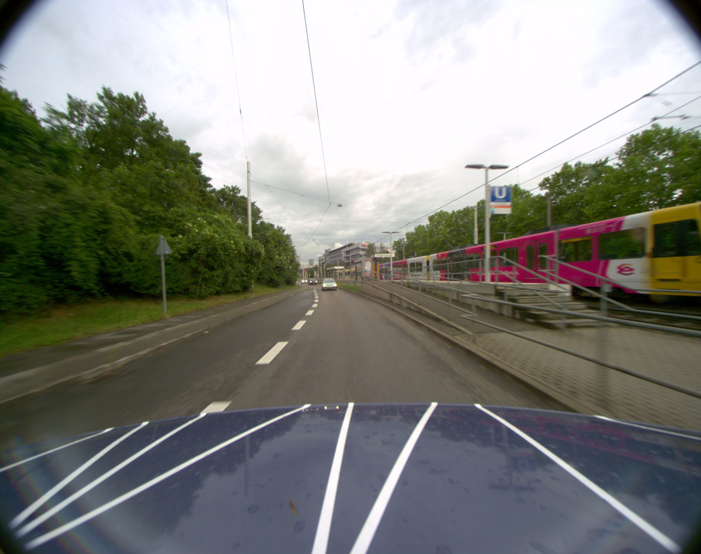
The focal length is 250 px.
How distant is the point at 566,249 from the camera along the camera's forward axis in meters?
14.2

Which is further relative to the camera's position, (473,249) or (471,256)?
(471,256)

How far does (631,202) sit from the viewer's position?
79.7ft

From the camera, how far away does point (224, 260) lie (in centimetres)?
1441

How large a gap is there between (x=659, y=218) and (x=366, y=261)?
1692 cm

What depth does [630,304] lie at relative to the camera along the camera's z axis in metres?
9.80

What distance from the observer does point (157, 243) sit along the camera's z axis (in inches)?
432

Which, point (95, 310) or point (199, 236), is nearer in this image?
point (95, 310)

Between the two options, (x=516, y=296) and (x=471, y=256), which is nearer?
(x=516, y=296)

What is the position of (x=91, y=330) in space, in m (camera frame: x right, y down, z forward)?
(-7.58, 1.48, 7.15)

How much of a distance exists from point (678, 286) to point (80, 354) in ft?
56.4

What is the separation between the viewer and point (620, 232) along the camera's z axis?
9.63 m

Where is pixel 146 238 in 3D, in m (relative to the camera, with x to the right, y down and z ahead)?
(-9.89, -1.98, 11.83)

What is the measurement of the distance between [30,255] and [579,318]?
44.3 feet

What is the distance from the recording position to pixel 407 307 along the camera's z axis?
10.1 meters

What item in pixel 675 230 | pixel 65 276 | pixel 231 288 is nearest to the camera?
pixel 65 276

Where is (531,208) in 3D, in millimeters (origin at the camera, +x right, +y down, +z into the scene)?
(30174, -11847, 41304)

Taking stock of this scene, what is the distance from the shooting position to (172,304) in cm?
1187

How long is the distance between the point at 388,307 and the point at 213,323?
7.38 meters

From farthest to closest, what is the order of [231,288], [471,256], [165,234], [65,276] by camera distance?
1. [471,256]
2. [231,288]
3. [165,234]
4. [65,276]

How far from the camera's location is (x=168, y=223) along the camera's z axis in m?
12.4

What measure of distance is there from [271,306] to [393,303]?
25.9 feet

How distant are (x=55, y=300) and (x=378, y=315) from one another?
10.9m
